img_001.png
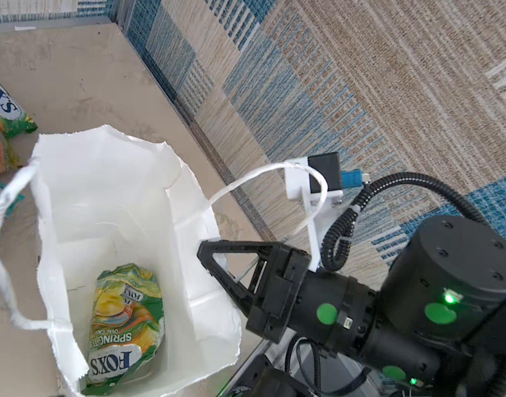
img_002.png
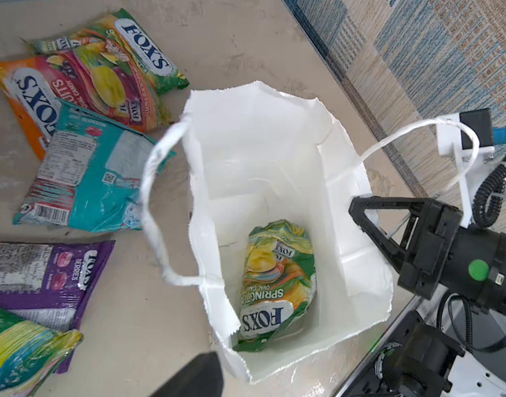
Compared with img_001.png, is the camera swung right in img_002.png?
no
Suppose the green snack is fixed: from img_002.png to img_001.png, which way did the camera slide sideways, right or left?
right
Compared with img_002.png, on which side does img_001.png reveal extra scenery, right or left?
right
